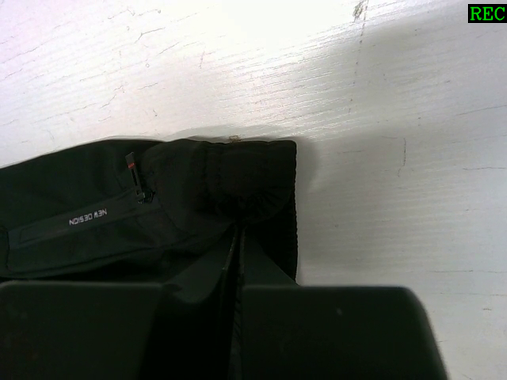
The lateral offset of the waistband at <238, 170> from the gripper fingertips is 0.001 m left.
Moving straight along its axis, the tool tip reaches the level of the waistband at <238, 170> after 0.016 m.
